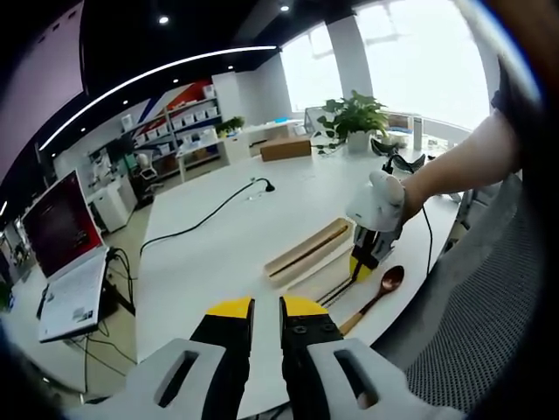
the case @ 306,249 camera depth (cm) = 41
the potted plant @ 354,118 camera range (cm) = 85
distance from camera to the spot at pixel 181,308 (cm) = 32
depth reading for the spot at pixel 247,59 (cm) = 422
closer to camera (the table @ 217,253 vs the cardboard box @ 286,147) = table
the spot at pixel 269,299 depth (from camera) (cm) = 32
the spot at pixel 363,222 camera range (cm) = 21
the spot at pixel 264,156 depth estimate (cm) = 108
